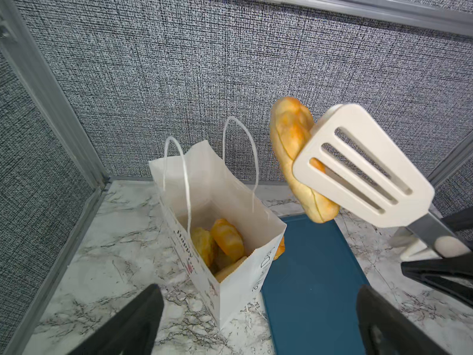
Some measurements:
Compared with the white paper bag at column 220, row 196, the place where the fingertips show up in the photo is lower.
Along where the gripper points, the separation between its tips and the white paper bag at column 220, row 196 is 30.8 centimeters.
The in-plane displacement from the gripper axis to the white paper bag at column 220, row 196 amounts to 7.5 centimeters to the left and 13.1 centimeters down.
